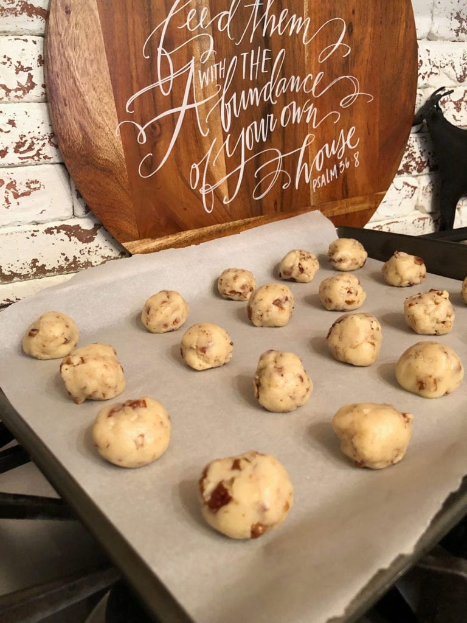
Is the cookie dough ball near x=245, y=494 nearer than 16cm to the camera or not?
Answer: no
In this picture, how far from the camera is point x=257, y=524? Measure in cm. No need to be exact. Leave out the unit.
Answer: 29
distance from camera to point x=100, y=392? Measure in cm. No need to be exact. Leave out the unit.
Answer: 35
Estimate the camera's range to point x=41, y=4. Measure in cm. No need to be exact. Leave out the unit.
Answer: 39
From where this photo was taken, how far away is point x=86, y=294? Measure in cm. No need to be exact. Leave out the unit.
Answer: 41
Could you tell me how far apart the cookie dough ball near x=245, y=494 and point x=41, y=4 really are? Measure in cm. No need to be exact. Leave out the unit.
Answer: 27
